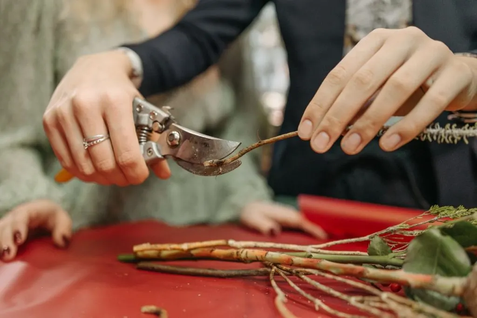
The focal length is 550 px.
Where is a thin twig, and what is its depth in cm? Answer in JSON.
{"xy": [243, 245], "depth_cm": 42.4}
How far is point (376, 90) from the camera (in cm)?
39.2
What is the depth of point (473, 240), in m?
0.346
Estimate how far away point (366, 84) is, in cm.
38.7
